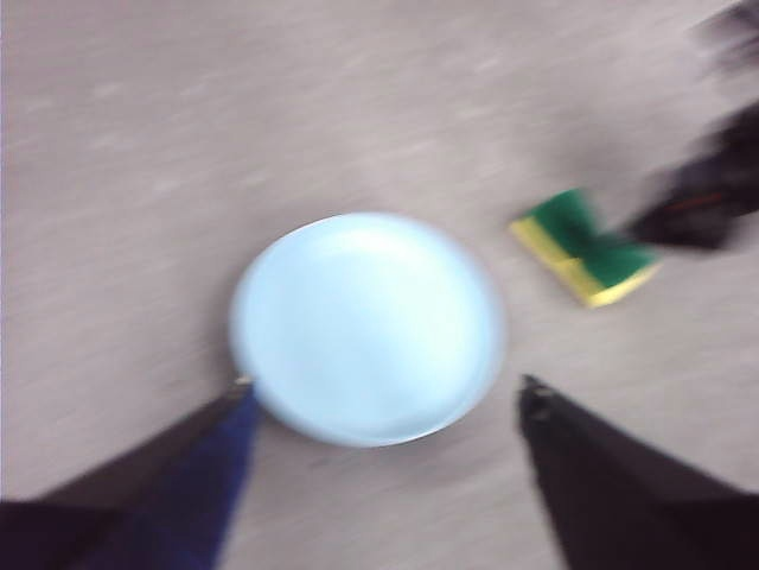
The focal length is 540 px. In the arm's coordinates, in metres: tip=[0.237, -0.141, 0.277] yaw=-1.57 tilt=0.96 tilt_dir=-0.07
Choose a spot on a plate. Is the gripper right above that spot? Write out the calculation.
Plate: at (364, 327)
Spot straight below the gripper: (353, 559)
Gap right in the picture ~ 0.003 m
Gap up in the picture ~ 0.167 m
Picture right, in the arm's axes = (cos(yaw), sin(yaw)) = (cos(-1.57), sin(-1.57)) = (0.001, -1.000)
Picture up, in the arm's axes = (-sin(yaw), cos(yaw)) = (1.000, 0.001)
Move = gap right * picture right + gap up * picture up = 0.003 * (0.001, -1.000) + 0.167 * (1.000, 0.001) = (0.167, -0.003) m
Target = tip + move = (0.237, -0.141) + (0.167, -0.003) = (0.404, -0.144) m
Length of the move = sqrt(0.167**2 + (-0.003)**2) = 0.167 m
Lined up (within 0.02 m)? 0.167 >= 0.02, so no
